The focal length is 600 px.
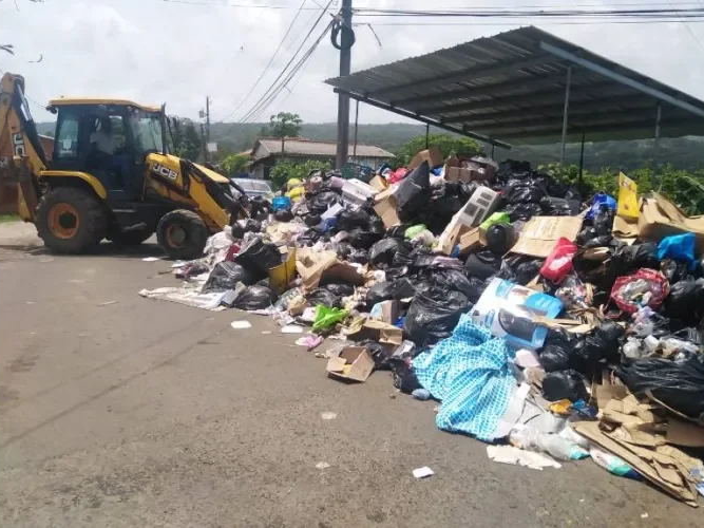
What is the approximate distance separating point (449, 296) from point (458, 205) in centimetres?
258

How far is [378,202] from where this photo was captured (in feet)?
27.2

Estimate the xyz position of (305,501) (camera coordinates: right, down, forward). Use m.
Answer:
(-0.22, 1.13, 2.85)

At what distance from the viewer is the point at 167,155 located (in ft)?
34.6

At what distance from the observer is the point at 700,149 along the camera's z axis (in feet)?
65.2

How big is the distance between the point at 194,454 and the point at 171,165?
7.73 metres

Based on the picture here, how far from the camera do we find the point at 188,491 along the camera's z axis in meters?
2.93

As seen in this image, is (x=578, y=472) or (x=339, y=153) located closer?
(x=578, y=472)

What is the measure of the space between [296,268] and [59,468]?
432 cm

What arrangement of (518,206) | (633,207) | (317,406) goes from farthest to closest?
1. (518,206)
2. (633,207)
3. (317,406)

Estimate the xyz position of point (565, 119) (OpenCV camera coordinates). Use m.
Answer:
(2.85, -1.93, 7.83)

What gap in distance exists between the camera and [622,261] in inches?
193

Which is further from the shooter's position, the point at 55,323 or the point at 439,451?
the point at 55,323

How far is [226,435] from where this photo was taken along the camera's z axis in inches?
140

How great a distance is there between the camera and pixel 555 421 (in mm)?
3688

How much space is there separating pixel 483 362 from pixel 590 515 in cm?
163

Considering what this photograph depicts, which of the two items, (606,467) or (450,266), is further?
(450,266)

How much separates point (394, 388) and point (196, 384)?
1448mm

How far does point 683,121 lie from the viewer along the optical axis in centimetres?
966

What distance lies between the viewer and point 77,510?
2757 millimetres

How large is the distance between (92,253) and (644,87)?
922cm

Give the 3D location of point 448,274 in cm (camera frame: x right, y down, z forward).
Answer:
(95, 10, 583)

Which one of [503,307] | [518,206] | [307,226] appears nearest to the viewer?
[503,307]
